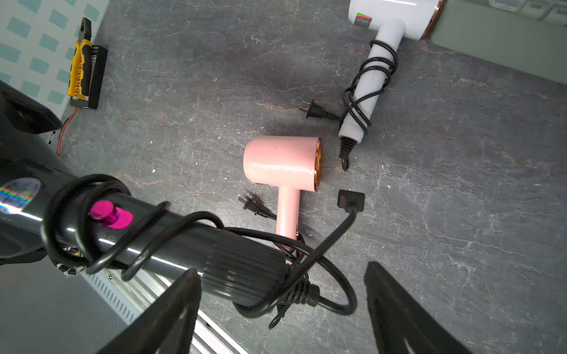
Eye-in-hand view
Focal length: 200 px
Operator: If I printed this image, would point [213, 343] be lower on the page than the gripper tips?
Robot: Yes.
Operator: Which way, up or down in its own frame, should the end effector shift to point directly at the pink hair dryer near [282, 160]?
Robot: Move down.
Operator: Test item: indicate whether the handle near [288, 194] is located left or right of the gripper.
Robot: Right, that's it.
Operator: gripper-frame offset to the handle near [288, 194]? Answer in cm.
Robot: Shift 1.2 centimeters to the right, 7.4 centimeters down and 18.9 centimeters forward.
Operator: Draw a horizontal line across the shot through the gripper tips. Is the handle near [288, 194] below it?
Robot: No.
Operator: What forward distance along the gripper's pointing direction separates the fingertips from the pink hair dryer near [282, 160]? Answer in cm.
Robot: 19.2 centimeters ahead.
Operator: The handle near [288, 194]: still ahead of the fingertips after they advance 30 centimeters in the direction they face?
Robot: no
